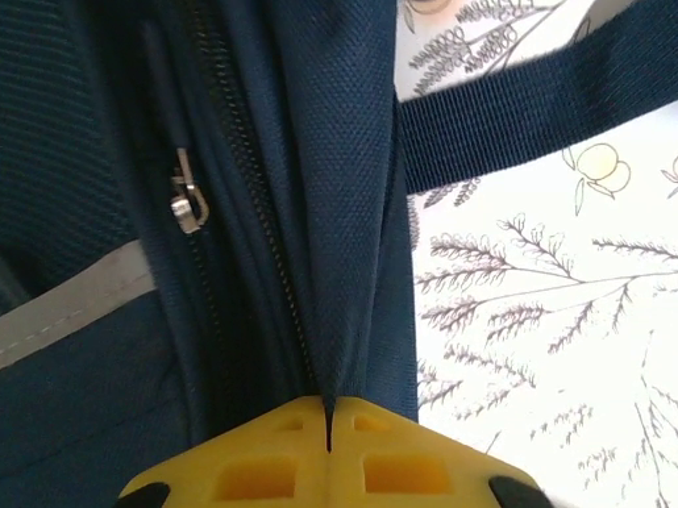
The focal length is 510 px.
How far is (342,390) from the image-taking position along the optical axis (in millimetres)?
94

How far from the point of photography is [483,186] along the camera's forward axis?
0.14 m

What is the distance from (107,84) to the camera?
10.9 cm

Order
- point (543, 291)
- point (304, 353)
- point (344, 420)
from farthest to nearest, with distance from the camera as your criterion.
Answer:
1. point (543, 291)
2. point (304, 353)
3. point (344, 420)

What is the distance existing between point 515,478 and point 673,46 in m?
0.11

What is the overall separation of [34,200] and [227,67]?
0.182 feet

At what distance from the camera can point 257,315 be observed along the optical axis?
4.35 inches

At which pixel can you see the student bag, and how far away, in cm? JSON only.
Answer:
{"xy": [52, 76], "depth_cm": 10.9}

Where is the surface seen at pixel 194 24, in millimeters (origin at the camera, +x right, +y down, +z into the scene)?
(-29, -46, 100)

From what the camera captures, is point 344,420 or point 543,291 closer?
point 344,420

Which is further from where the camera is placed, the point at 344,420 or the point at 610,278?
the point at 610,278

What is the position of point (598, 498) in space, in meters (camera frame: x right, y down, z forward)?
(0.070, 0.066, 0.144)

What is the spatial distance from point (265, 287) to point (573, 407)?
0.09 m

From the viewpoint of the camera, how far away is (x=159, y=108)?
11.0cm

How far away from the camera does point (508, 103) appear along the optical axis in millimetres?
129

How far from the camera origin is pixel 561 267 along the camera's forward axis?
0.444ft

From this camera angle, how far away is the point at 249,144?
0.10 m

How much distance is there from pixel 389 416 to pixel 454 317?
0.212 feet
